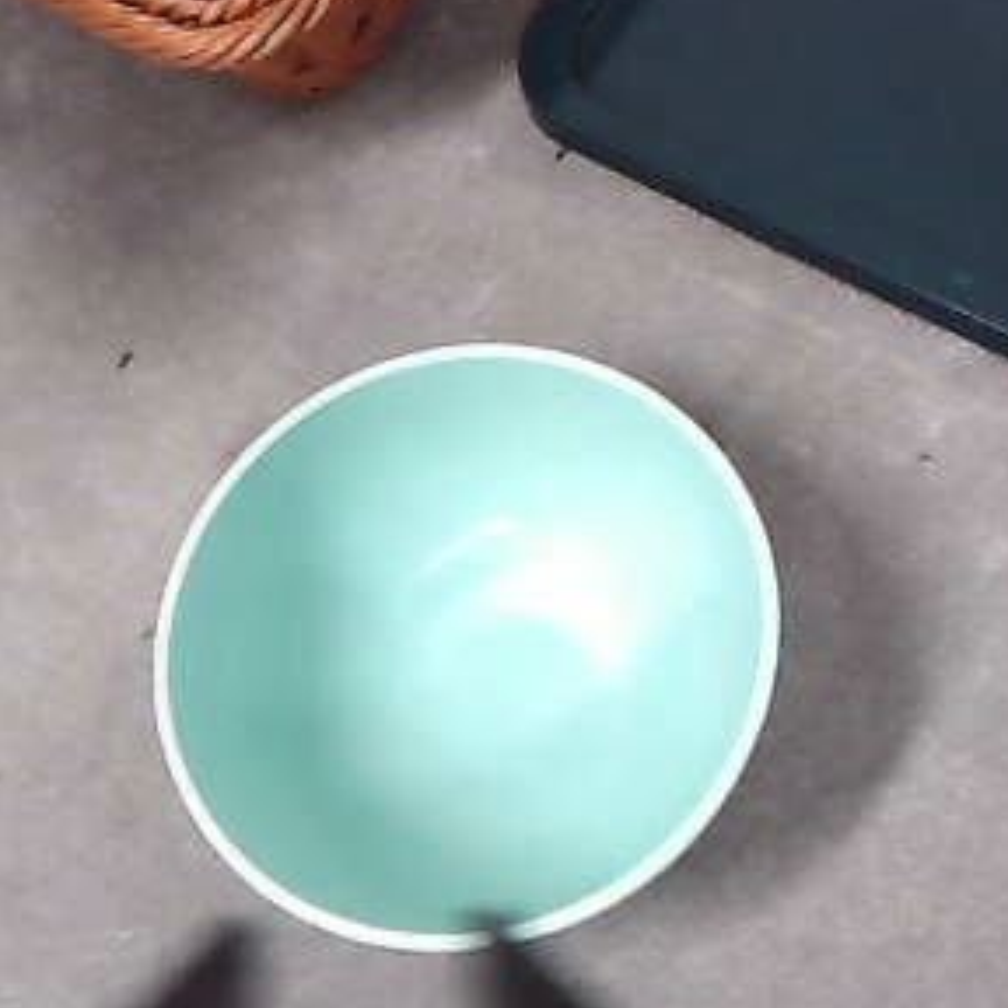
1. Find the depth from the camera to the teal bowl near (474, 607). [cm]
About 35.0 centimetres.
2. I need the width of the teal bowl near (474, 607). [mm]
Around 120 millimetres, I'd say.
